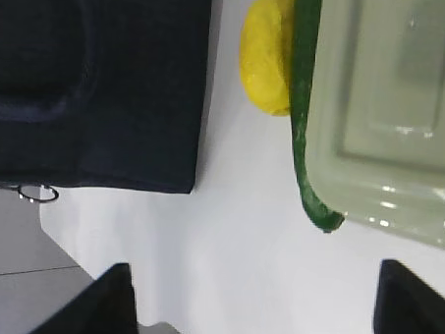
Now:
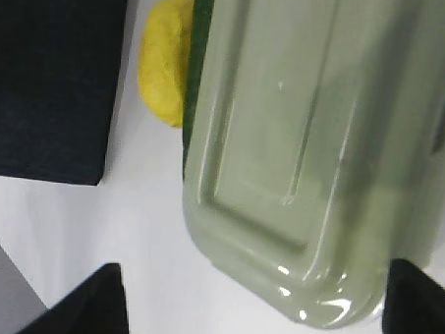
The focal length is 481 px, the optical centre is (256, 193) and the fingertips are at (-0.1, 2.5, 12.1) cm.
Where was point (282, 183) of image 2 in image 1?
[422, 115]
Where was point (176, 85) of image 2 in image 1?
[279, 71]
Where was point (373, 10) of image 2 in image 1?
out of view
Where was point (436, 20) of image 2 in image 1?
out of view
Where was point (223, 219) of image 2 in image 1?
[356, 167]
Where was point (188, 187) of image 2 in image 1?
[311, 149]
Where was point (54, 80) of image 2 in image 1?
[153, 91]
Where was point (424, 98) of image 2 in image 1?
out of view
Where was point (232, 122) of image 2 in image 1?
[357, 75]
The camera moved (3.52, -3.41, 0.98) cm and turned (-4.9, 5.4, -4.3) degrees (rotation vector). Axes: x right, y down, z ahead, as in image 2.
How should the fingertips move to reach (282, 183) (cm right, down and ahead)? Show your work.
In image 1: (422, 115)
Lens distortion: small
Corrected for the turn = (422, 115) rotated by (4.9, -5.4, 4.3) degrees = (382, 86)
Parallax in x = 382 - 282 = 100 px
Pixels from centre = 382 - 256 = 126 px
Depth = (focal length × move right - pixels from centre × move ahead) / parallax = (481 × 3.52 - 126 × 0.98) / 100 = (1693.12 - 123.48) / 100 = 1569.64 / 100 = 15.7 cm
Right of the camera = (x - centre x) × depth / focal length = (282 - 256) × 15.7 / 481 = 0.8 cm
Down from the camera = (y - centre y) × depth / focal length = (183 - 193) × 15.7 / 481 = -0.3 cm
Offset = (right, down, depth) - fingertips = (0.8, -0.3, 15.7) - (-0.1, 2.5, 12.1) = (0.9, -2.8, 3.6) cm
Would closing now pinch that exact spot? no
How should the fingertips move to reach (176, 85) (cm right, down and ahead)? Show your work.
In image 1: (279, 71)
Lens distortion: small
Corrected for the turn = (279, 71) rotated by (4.9, -5.4, 4.3) degrees = (245, 27)
Parallax in x = 245 - 176 = 69 px
Pixels from centre = 245 - 256 = -11 px
Depth = (focal length × move right - pixels from centre × move ahead) / parallax = (481 × 3.52 - (-11) × 0.98) / 69 = (1693.12 - (-10.78)) / 69 = 1703.9 / 69 = 24.7 cm
Right of the camera = (x - centre x) × depth / focal length = (176 - 256) × 24.7 / 481 = -4.1 cm
Down from the camera = (y - centre y) × depth / focal length = (85 - 193) × 24.7 / 481 = -5.5 cm
Offset = (right, down, depth) - fingertips = (-4.1, -5.5, 24.7) - (-0.1, 2.5, 12.1) = (-4.0, -8.0, 12.6) cm
Would closing now pinch that exact spot? no
